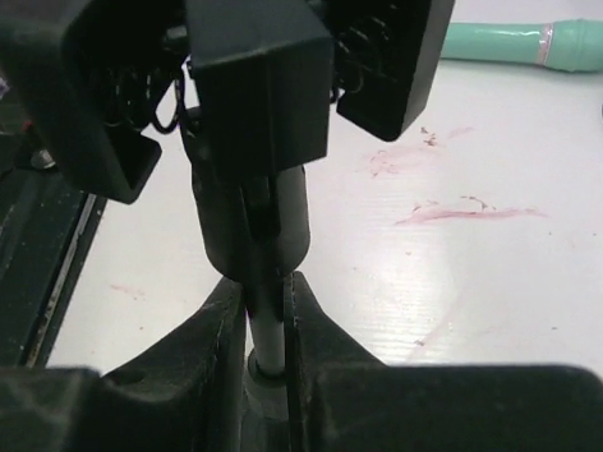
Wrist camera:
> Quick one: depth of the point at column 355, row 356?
8.5 cm
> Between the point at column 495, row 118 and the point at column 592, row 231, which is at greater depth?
the point at column 495, row 118
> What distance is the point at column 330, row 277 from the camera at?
37.6 cm
